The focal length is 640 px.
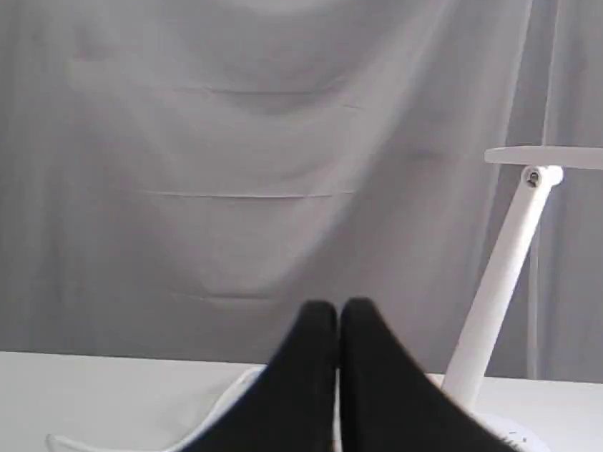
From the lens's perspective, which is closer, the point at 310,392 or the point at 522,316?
the point at 310,392

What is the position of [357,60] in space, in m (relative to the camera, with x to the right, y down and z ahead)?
(0.125, -0.373, 1.428)

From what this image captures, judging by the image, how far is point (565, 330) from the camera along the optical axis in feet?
5.264

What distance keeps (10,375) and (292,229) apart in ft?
2.748

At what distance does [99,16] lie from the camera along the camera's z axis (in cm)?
145.5

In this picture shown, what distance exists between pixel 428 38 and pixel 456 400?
3.243ft

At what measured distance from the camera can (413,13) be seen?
54.51 inches

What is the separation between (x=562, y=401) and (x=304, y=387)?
74.3 cm

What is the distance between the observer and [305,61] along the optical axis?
1441mm

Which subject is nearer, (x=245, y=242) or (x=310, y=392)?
(x=310, y=392)

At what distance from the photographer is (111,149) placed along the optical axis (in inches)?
61.31

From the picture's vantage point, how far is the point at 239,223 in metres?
1.564

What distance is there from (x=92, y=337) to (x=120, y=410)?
106.1 cm

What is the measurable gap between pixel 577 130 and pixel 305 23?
678mm

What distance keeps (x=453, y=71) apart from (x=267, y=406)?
4.657 ft

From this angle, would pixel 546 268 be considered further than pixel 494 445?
Yes

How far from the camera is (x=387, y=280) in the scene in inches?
60.65

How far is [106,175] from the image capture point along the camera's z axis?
1580 mm

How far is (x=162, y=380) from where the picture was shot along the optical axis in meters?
0.781

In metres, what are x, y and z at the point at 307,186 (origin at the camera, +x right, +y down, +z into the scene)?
(0.015, -0.094, 1.519)

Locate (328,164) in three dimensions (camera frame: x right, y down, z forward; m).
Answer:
(0.064, -0.145, 1.499)
